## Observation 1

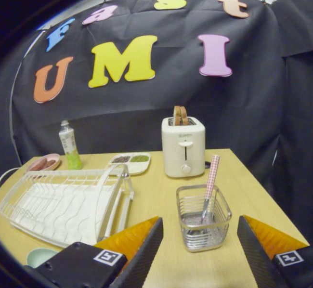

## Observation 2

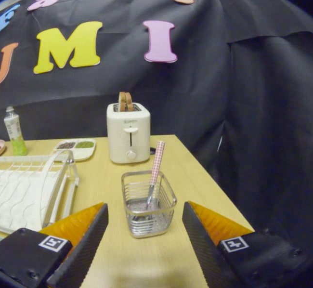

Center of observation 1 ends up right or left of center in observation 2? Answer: left
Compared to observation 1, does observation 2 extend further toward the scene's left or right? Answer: right
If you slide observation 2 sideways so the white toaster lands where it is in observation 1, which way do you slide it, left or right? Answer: right
